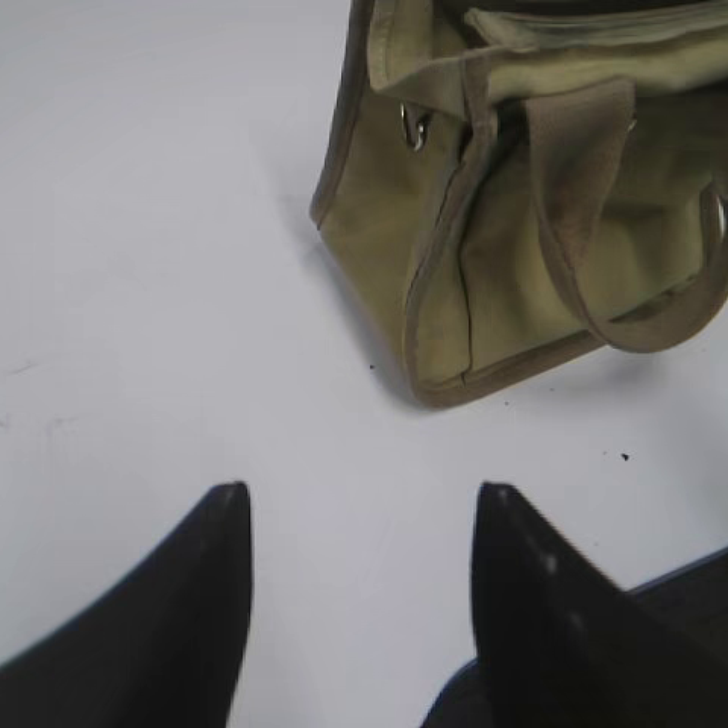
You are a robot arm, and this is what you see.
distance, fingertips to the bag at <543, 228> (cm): 22
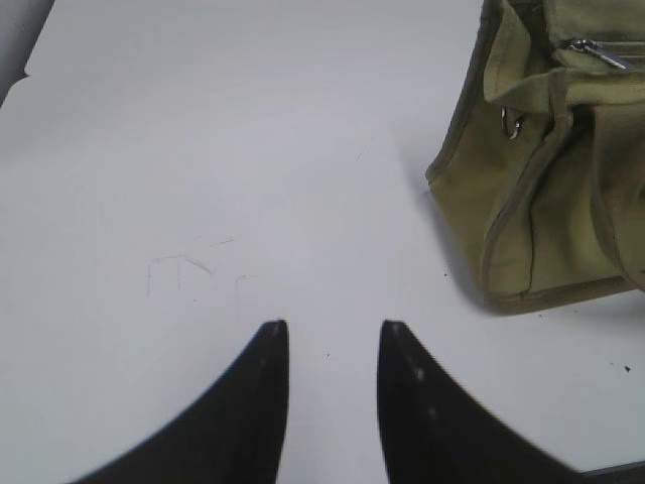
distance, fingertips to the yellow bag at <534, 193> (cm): 25
